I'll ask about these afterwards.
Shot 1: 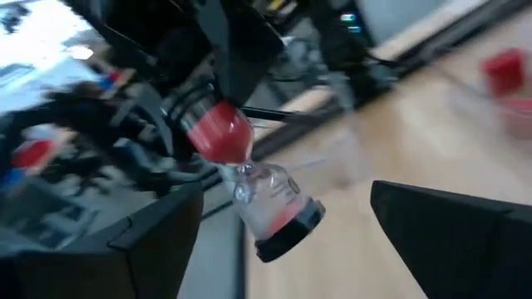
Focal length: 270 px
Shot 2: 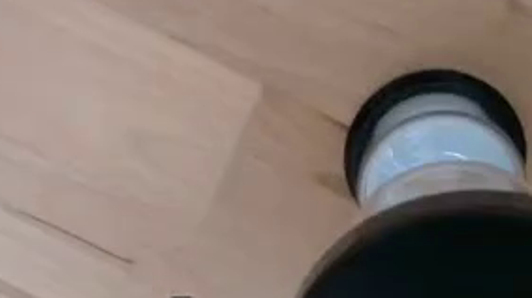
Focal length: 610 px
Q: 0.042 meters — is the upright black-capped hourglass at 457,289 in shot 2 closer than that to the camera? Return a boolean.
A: False
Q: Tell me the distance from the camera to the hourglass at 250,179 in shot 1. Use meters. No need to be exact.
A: Around 0.15 meters
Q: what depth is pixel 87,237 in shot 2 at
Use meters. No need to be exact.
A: Around 0.19 meters
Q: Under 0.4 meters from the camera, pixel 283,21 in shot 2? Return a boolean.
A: True
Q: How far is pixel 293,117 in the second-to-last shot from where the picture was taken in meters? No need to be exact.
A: Around 0.67 meters
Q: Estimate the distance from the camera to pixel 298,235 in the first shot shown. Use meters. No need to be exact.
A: Around 0.14 meters
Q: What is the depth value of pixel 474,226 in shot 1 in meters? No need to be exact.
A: Around 0.06 meters
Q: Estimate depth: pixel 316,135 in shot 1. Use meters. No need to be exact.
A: Around 0.64 meters
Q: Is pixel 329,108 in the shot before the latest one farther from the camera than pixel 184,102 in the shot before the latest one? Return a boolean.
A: True
